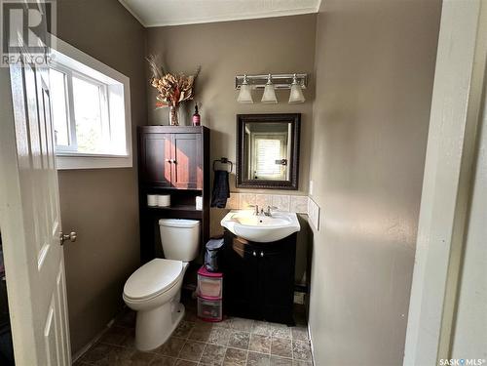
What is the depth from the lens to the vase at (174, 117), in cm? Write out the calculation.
Edges: (173, 106), (174, 125)
Physical span parallel to the image plane ≈ 18.3 cm
Span in pixels = sqrt((174 - 173)^2 + (125 - 106)^2) = 19 px
Focal length ≈ 210 px
Distance from the camera = focal length * physical span / span in pixels = 210 * 18.3 / 19 = 202.3 cm
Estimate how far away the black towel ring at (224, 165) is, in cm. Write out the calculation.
Edges: (212, 165), (233, 165)
Physical span parallel to the image plane ≈ 19.9 cm
Span in pixels = 233 - 212 = 21 px
Distance from the camera = focal length * physical span / span in pixels = 210 * 19.9 / 21 = 199.0 cm
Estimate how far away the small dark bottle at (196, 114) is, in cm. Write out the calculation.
Edges: (196, 104), (196, 126)
Physical span parallel to the image plane ≈ 19.7 cm
Span in pixels = 126 - 104 = 22 px
Distance from the camera = focal length * physical span / span in pixels = 210 * 19.7 / 22 = 188.0 cm
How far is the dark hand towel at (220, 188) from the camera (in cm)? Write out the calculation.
Edges: (222, 170), (219, 208)
Physical span parallel to the image plane ≈ 36.0 cm
Span in pixels = sqrt((222 - 219)^2 + (208 - 170)^2) = 38 px
Distance from the camera = focal length * physical span / span in pixels = 210 * 36.0 / 38 = 198.9 cm
